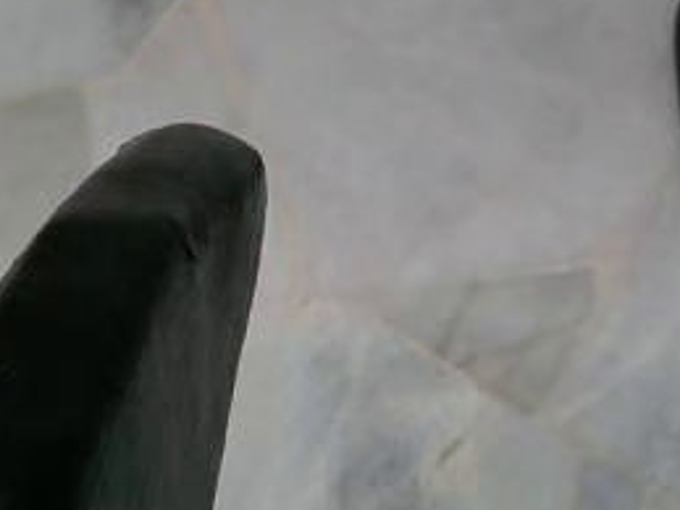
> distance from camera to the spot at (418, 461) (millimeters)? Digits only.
675
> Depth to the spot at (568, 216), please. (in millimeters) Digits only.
617
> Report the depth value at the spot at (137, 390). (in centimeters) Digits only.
6.6
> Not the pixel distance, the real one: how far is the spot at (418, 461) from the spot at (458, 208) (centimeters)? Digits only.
16.1
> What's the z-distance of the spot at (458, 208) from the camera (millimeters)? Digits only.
632
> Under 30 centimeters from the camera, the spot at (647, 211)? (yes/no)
No
